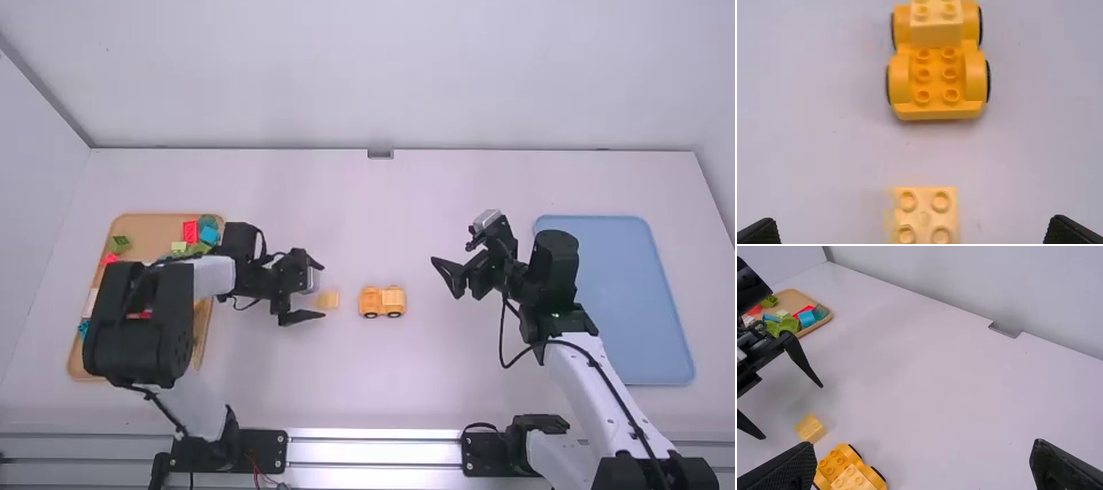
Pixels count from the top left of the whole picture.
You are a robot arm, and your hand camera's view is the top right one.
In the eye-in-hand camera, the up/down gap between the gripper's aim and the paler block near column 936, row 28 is 2.2 inches up.
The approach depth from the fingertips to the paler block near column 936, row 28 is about 4.1 inches.
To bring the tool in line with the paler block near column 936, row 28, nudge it right.
